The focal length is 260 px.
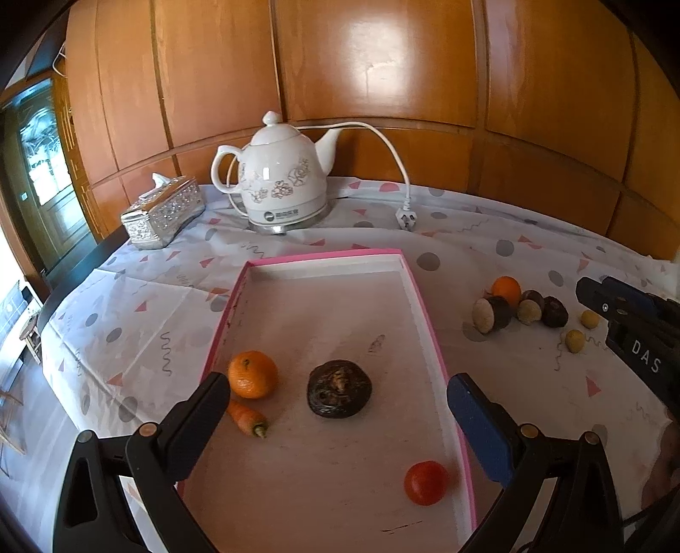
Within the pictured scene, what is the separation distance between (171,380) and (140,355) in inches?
2.83

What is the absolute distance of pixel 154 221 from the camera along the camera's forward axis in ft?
1.31

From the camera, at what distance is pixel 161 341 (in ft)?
0.83

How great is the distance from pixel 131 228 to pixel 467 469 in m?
0.63

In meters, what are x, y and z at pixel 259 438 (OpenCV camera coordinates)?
(-0.059, 0.107, 0.171)

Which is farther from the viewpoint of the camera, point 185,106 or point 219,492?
point 185,106

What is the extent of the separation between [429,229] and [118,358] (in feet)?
1.57

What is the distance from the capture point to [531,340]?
8.65 inches

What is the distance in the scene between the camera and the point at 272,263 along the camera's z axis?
301 mm

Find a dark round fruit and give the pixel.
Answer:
(340, 388)

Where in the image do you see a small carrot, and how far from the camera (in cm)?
(247, 420), 16.3 cm

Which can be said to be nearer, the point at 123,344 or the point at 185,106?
the point at 123,344

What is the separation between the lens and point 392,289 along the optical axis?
0.28 m

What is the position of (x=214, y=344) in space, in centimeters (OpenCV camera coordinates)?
(-10.9, 4.2, 21.0)

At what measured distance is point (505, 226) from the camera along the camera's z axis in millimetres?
383

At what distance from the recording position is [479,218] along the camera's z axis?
0.40 m

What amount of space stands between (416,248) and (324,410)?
0.24m

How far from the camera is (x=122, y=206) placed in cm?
74.4

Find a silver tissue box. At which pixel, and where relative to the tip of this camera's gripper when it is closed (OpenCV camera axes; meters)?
[164, 211], offset (-0.345, -0.205, 0.285)

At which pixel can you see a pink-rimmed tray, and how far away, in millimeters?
(414, 295), 246 millimeters

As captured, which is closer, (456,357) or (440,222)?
(456,357)

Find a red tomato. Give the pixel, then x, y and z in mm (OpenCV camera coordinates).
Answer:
(426, 483), at (52, 111, 119)

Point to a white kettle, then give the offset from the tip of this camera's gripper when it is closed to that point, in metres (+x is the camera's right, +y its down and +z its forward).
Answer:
[282,180], offset (-0.081, -0.206, 0.222)
